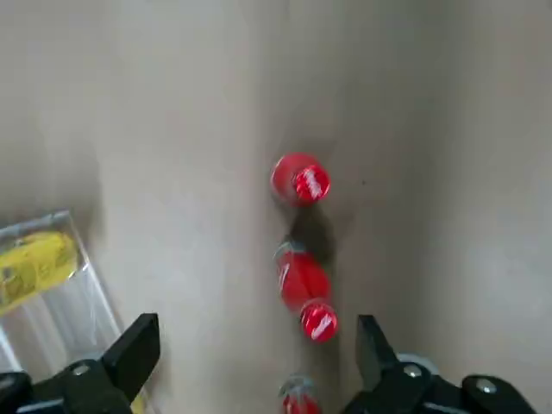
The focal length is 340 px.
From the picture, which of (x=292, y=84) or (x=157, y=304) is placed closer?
(x=292, y=84)

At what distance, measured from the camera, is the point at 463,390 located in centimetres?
9.3

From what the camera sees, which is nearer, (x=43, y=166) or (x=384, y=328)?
(x=43, y=166)

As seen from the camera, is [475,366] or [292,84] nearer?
[292,84]

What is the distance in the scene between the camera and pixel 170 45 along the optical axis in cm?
39.9

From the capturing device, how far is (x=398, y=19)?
413 mm

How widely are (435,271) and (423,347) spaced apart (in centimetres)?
11.3

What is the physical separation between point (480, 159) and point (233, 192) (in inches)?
13.07

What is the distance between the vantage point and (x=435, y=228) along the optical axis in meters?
0.45

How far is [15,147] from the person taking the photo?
1.322 feet

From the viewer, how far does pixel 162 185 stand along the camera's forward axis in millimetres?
421

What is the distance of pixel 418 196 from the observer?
0.45 meters

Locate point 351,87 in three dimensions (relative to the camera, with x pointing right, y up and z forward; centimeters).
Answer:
(9.3, 15.7, 42.0)

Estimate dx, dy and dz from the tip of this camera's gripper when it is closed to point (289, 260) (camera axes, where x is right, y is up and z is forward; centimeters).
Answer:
(2.1, -0.3, 21.0)

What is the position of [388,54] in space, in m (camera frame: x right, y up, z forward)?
(0.140, 0.198, 0.418)

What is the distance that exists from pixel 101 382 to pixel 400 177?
0.42 m

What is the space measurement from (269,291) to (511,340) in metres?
0.36

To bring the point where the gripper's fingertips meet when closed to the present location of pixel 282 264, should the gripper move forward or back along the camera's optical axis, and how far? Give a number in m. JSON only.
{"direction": "forward", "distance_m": 0.226}

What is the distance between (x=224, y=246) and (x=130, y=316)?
15.8 cm

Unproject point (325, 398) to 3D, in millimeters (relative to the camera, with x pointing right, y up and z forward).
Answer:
(69, -267, 477)

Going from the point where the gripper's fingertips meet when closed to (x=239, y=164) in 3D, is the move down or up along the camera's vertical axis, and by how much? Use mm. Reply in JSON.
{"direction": "up", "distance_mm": 111}

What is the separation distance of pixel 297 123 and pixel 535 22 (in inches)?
12.99

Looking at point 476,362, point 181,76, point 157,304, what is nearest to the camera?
point 181,76

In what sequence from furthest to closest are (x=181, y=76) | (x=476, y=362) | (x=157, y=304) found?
(x=476, y=362) → (x=157, y=304) → (x=181, y=76)

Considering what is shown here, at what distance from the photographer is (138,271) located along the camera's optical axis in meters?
0.43

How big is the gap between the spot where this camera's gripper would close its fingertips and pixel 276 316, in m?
0.31

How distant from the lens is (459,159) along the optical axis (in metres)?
0.44
